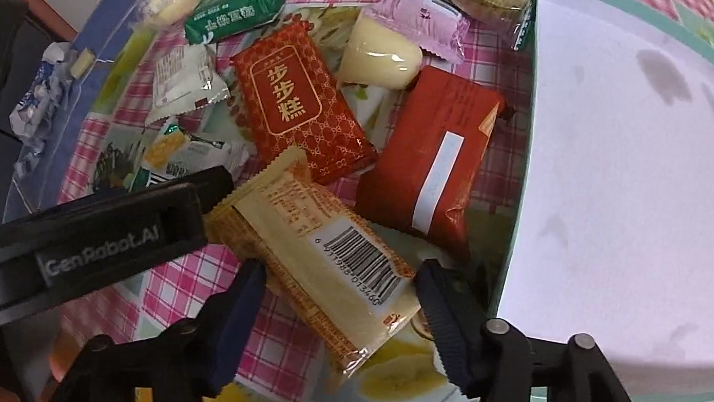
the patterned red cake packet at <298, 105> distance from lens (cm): 17.0
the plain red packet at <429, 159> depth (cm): 12.7
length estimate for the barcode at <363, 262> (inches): 1.2
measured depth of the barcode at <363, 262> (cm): 11.7
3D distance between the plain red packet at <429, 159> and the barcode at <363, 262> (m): 0.050
